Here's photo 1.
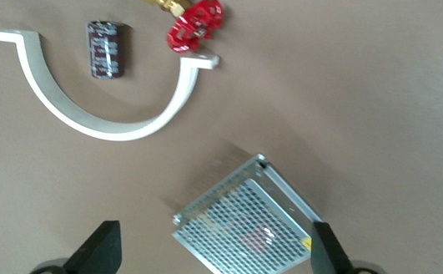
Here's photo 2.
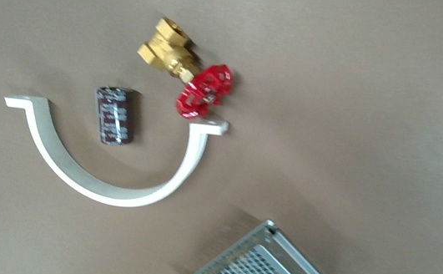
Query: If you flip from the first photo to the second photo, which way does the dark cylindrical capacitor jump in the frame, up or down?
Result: down
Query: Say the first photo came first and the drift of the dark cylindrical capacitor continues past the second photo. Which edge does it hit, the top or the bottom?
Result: the bottom
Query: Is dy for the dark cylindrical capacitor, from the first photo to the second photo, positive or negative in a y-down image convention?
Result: positive
